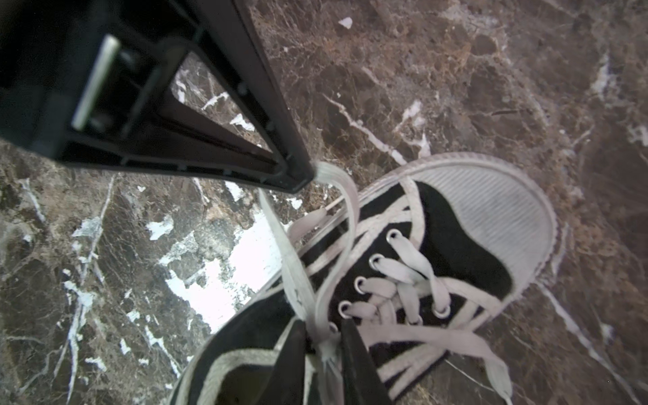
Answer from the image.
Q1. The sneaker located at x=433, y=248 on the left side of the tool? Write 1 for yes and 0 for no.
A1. 0

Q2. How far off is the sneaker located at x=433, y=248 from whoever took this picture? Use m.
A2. Around 0.119 m.

